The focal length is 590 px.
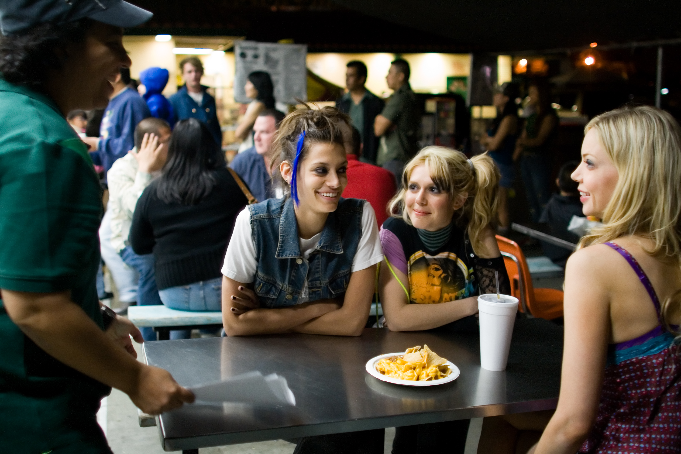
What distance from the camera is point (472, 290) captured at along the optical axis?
2281mm

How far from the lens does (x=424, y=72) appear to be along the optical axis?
1297 centimetres

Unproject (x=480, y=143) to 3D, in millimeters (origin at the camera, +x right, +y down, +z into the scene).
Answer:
(1867, -1114, 7840)

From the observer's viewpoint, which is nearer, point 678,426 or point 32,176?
point 32,176

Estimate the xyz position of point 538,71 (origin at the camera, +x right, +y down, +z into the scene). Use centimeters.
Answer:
(366, -288, 1087)

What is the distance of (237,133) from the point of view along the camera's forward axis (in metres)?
5.84

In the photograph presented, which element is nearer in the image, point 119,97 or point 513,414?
point 513,414

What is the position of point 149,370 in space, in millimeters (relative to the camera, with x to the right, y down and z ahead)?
(-382, 286, 1179)

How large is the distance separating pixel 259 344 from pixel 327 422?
1.96 ft

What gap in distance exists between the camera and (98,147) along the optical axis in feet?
16.4

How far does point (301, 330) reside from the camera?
203cm

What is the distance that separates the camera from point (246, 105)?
860 centimetres

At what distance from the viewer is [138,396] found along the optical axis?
3.77 feet

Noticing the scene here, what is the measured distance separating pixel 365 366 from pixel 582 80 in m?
10.1

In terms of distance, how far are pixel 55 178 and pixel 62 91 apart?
22cm

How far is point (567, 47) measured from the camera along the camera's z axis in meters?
6.83

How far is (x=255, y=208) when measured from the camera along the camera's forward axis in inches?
81.4

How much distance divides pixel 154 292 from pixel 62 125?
2725mm

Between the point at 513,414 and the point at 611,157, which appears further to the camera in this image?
the point at 513,414

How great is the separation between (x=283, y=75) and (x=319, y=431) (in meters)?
5.58

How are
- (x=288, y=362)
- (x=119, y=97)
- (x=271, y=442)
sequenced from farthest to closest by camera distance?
1. (x=119, y=97)
2. (x=271, y=442)
3. (x=288, y=362)

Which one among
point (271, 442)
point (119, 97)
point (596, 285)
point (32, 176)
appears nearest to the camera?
point (32, 176)

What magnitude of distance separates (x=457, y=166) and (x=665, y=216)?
0.95m
